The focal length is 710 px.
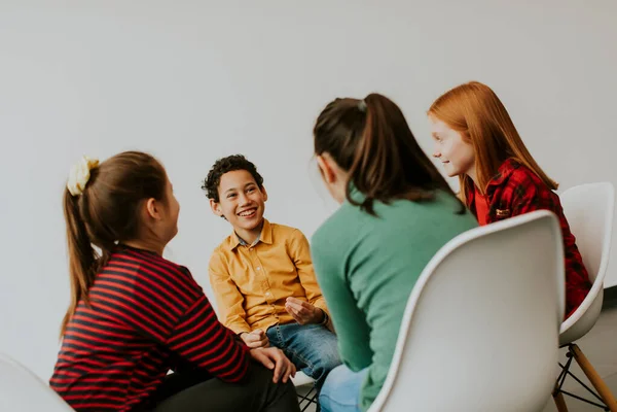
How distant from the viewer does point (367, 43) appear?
3436 mm

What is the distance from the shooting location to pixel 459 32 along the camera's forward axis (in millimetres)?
3654

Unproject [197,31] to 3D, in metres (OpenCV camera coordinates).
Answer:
(-0.48, -0.76, 3.09)

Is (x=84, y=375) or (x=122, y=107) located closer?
(x=84, y=375)

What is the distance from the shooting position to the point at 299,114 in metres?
3.28

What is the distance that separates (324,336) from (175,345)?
0.75 meters

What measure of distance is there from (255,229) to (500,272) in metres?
1.34

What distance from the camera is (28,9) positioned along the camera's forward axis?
2814 mm

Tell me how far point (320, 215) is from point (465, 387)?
7.19ft

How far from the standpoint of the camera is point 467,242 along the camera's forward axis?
1.12m

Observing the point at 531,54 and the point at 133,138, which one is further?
the point at 531,54

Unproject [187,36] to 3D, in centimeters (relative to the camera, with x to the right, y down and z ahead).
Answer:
(-52, -73, 308)

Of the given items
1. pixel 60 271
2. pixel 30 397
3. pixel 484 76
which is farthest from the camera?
pixel 484 76

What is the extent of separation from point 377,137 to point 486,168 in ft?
2.74

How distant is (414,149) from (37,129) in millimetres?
1951

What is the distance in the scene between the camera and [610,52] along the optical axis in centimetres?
396

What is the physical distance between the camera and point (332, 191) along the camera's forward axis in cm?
152

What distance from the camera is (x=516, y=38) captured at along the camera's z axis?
377 centimetres

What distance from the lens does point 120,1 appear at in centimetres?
295

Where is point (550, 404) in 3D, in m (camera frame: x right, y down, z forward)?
(0.88, 0.72, 2.57)

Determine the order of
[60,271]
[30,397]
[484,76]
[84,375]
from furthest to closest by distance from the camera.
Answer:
[484,76], [60,271], [84,375], [30,397]

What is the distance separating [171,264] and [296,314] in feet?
2.11

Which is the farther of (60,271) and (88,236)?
(60,271)
